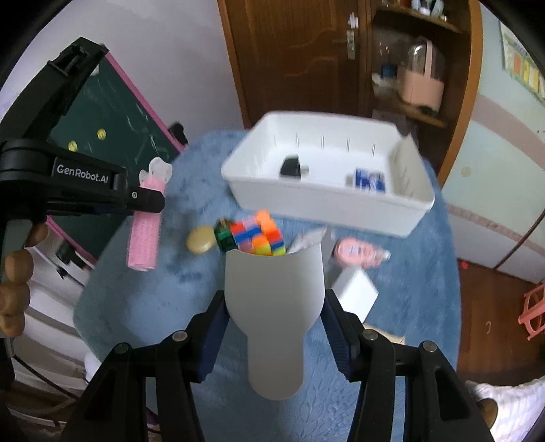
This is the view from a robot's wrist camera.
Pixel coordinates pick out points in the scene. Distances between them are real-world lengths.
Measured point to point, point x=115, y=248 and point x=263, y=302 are 40.4 centimetres apart.
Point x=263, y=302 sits 10.5 centimetres from the camera.
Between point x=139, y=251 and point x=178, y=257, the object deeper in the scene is point x=178, y=257.
